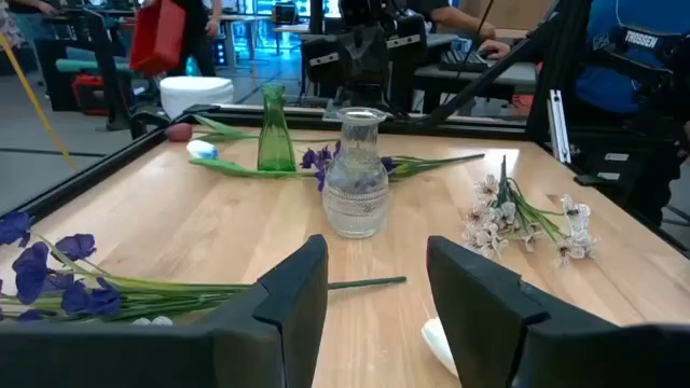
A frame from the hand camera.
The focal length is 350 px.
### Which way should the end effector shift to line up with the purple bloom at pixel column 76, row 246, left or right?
Relative to the gripper, the purple bloom at pixel column 76, row 246 is on the left.

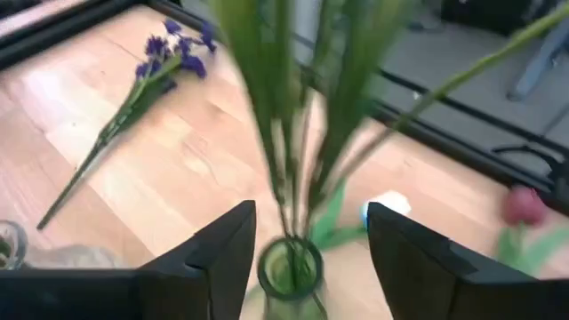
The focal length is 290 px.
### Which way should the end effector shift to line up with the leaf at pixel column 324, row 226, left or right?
Relative to the gripper, the leaf at pixel column 324, row 226 is on the right.

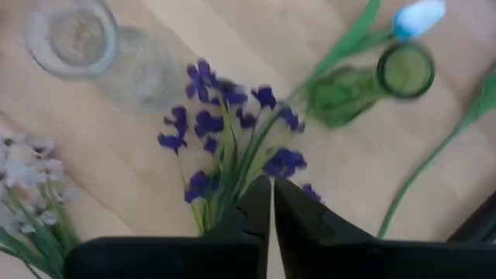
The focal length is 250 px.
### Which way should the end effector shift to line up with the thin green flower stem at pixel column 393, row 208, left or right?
Relative to the gripper, the thin green flower stem at pixel column 393, row 208 is on the right.

